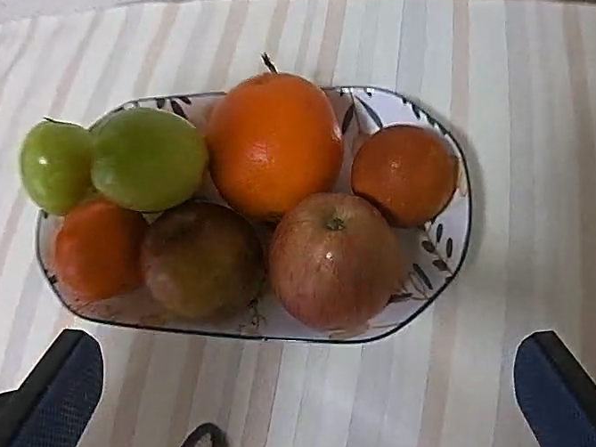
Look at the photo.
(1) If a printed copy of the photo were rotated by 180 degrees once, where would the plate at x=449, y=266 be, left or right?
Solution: Left
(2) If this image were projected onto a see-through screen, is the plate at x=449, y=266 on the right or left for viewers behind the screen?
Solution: Left
